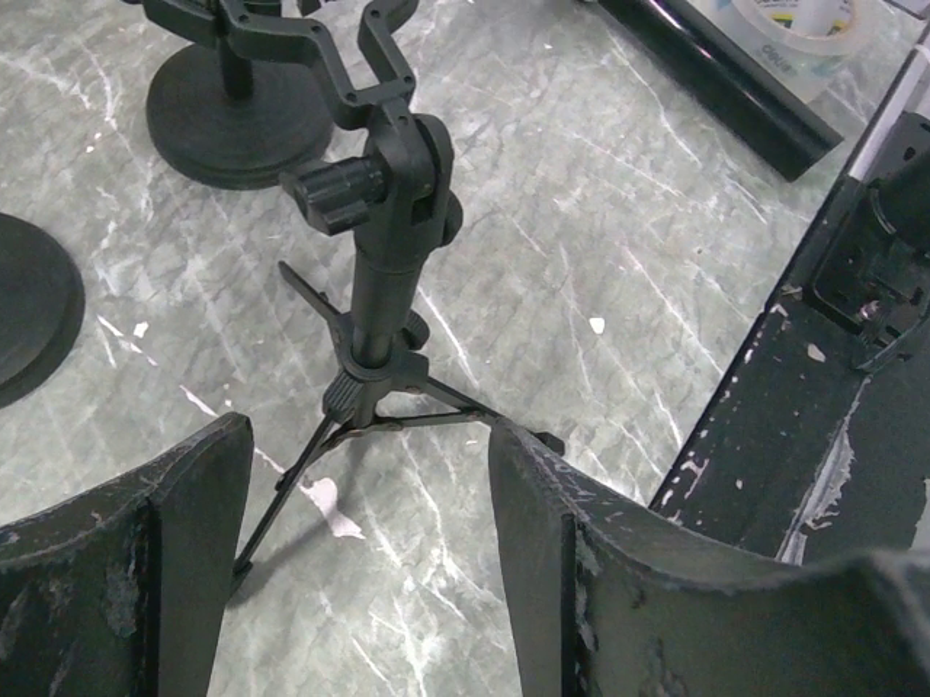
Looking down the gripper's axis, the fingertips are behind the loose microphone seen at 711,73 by 32.1 cm.
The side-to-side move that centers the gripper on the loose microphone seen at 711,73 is 21.1 cm to the right.
